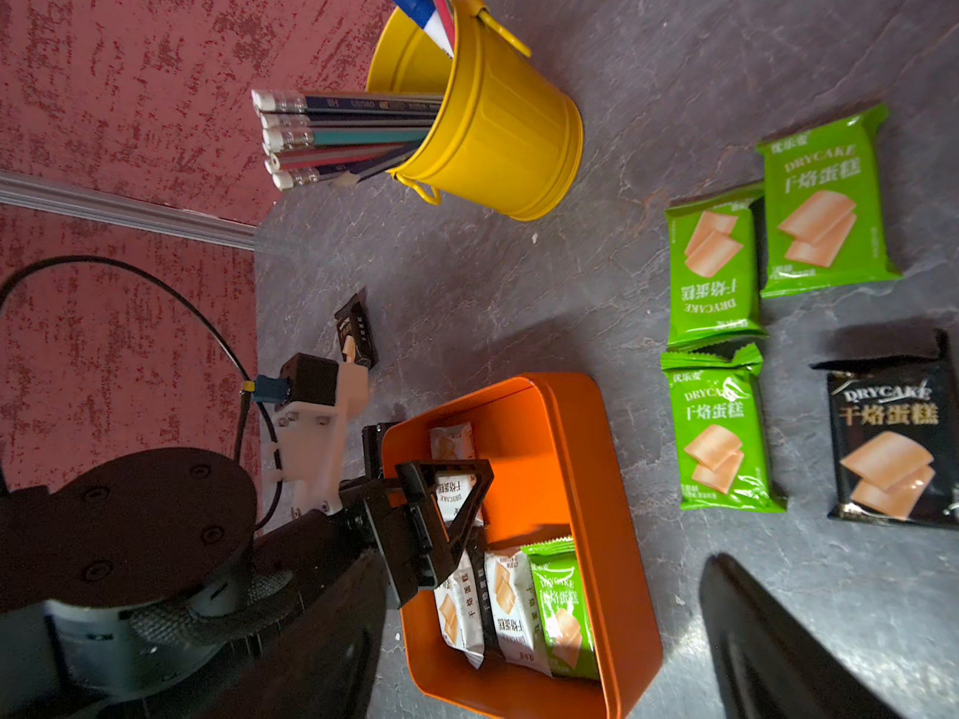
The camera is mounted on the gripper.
How far does the arm still need to advance before the fingertips are even with the black packet @ (895, 393)? Give it in mm.
=> 79 mm
Where do I need to move, side to side and up and down, to be pointing at the yellow pen bucket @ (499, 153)? Give it in mm.
=> left 26 mm, up 79 mm
How far must the end effector move forward until its tips are level with the white packet @ (515, 610)? Give it in mm.
=> 119 mm
